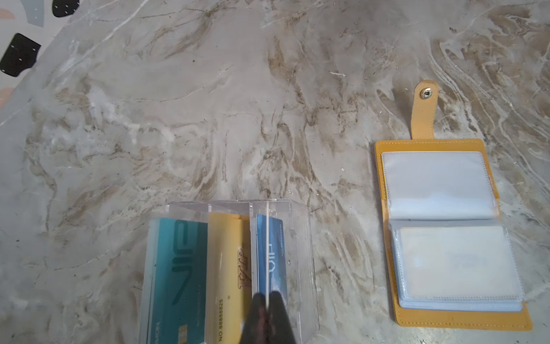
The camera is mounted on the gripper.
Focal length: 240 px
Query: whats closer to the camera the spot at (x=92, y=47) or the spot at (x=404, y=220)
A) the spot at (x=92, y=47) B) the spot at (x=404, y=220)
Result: B
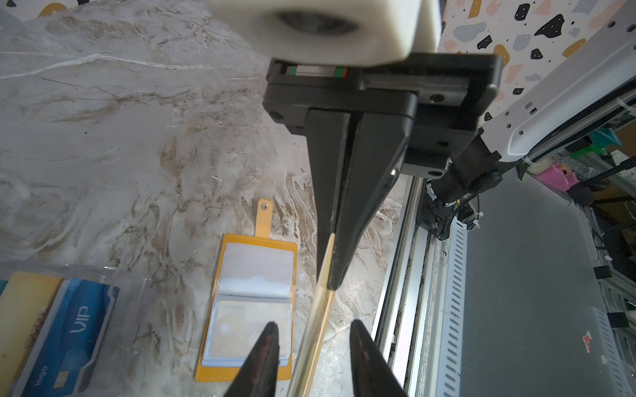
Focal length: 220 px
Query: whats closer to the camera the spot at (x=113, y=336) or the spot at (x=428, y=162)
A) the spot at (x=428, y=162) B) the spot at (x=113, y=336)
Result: A
